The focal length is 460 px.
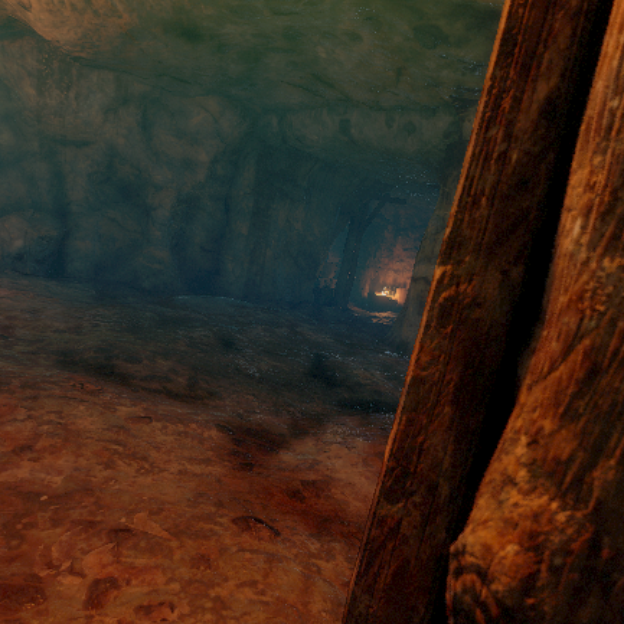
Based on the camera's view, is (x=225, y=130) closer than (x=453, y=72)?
No

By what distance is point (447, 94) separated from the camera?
8.69 m

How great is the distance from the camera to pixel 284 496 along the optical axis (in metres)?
3.28

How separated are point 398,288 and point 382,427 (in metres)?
15.7

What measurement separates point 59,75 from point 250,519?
10608 millimetres

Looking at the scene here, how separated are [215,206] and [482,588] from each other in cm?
1384

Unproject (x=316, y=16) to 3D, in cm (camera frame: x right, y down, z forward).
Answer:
(6, -436, 675)

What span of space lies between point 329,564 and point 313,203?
43.3ft

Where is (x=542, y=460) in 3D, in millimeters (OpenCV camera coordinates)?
(278, 179, 567)

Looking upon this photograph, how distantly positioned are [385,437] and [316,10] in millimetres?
5928

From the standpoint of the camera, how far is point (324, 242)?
15.8 m

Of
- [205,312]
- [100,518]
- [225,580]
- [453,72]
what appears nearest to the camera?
[225,580]

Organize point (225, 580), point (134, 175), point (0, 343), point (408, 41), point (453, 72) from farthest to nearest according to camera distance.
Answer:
point (134, 175), point (453, 72), point (408, 41), point (0, 343), point (225, 580)

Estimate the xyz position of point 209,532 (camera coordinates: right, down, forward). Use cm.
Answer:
(-59, 126, 265)

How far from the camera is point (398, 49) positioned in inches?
292

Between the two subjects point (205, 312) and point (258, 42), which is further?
point (205, 312)

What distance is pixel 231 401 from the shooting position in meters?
5.00

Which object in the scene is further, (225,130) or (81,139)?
(225,130)

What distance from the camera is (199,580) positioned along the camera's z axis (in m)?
2.26

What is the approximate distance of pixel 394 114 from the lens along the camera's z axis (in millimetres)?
10162

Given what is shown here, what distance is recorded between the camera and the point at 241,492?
10.6 feet

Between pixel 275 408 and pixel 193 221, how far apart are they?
9.57 metres

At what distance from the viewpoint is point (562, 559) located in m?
0.52
